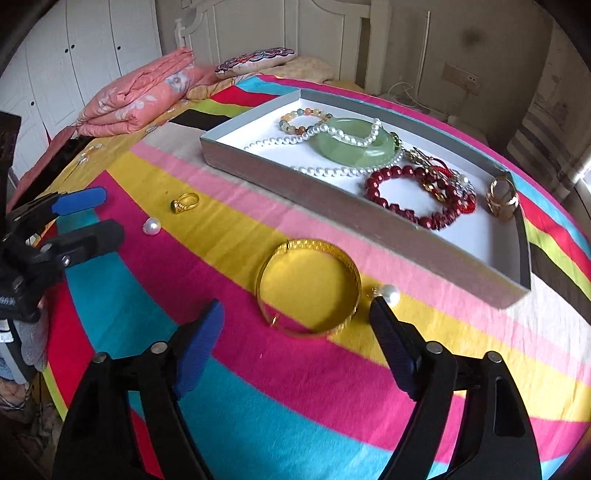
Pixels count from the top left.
1. distance camera pixel (328, 219)
I need it in centimetres. Digits only.
16.0
2. distance camera pixel (150, 218)
I need it in centimetres. Digits only.
15.1
3. distance camera pixel (151, 262)
I need it in centimetres. Digits only.
14.1
4. distance camera pixel (404, 369)
I need it in centimetres. Digits only.
6.7
